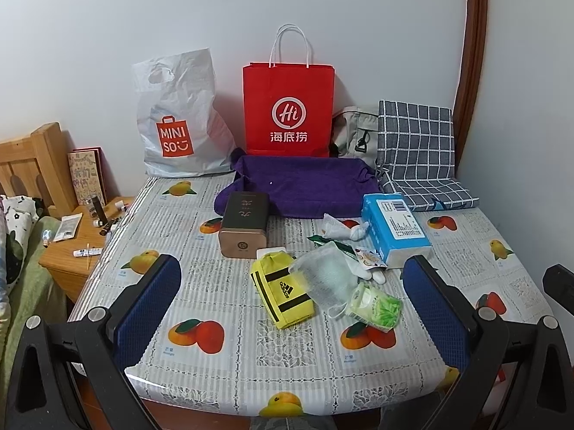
| the red paper bag seen at (x=288, y=100) width, estimated | 8.8 in |
| the white plastic bag seen at (x=187, y=141) camera depth | 23.0 in |
| farther object (the red paper bag seen at (x=288, y=100) | the blue tissue pack) | the red paper bag |
| range to the purple cloth tray | 25.6 in |
